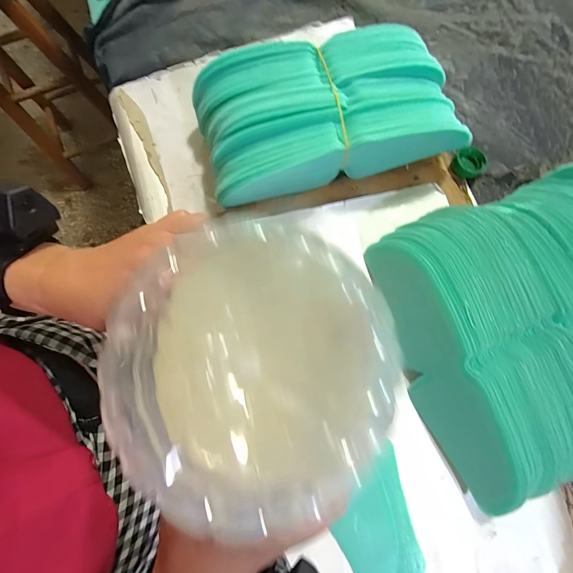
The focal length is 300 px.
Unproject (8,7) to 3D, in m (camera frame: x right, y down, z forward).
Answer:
(-0.565, -0.565, 0.601)

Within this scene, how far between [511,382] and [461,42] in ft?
1.19

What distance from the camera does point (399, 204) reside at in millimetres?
306

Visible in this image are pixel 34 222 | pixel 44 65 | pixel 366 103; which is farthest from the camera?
pixel 44 65

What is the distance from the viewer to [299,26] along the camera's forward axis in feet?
1.13

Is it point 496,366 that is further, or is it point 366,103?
point 366,103

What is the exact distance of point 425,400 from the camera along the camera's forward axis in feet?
0.87

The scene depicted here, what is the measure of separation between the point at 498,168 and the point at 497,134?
0.04 metres

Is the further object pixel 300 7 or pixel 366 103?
pixel 300 7

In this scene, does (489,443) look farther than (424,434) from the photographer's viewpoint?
No

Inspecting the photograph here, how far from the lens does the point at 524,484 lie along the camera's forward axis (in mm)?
227

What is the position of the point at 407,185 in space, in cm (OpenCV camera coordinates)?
(12.8, -10.7, 31.5)

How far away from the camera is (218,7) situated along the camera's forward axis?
13.55 inches

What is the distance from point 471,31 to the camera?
33.5 centimetres

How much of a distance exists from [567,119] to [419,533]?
450 mm

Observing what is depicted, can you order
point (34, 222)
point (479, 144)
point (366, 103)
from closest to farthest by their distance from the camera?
1. point (34, 222)
2. point (366, 103)
3. point (479, 144)

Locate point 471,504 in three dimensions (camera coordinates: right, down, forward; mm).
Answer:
(162, 191, 259)

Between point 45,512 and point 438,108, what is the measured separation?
1.347 feet

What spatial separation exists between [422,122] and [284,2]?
9.69 inches

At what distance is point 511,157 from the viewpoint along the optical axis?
1.051 feet

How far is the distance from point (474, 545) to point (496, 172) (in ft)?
1.16

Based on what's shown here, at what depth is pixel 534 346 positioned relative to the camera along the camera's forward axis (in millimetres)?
231

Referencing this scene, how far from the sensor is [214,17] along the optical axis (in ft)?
1.12
